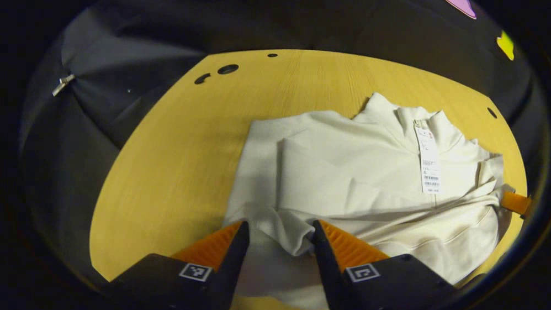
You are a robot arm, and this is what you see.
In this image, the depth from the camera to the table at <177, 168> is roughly 22 centimetres.
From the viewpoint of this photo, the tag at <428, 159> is 17 centimetres away.
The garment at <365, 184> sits 17 centimetres from the camera.
